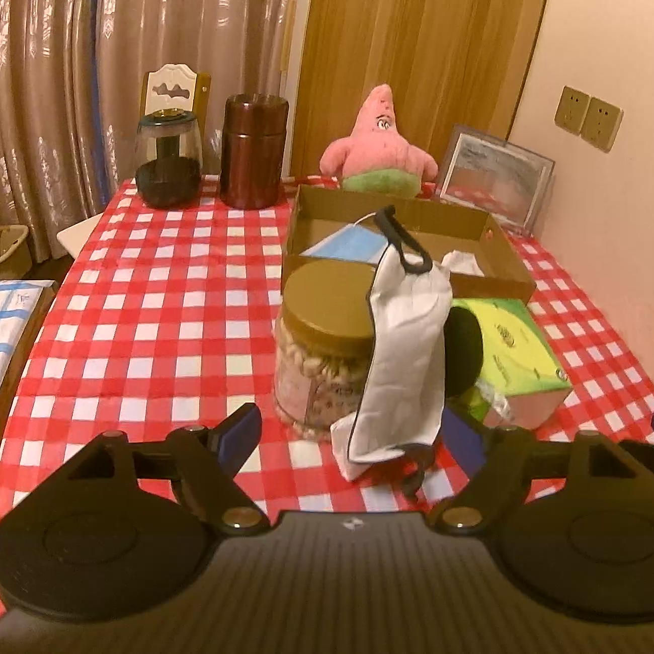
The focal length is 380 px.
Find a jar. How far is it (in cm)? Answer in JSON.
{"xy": [324, 328], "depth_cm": 25.3}
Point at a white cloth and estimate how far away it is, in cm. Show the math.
Position in the image: (402, 398)
Edges: (375, 462), (430, 270)
Apparent size = √((430 - 375)² + (462 - 270)²) = 200 px
Actual size ≈ 15.5 cm
Depth = focal length · actual size / apparent size = 380 · 15.5 / 200 = 29.4 cm
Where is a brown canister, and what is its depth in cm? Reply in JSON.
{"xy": [254, 128], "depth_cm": 53.6}
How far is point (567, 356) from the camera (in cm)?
46.6
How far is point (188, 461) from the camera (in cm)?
7.9
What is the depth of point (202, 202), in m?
0.624
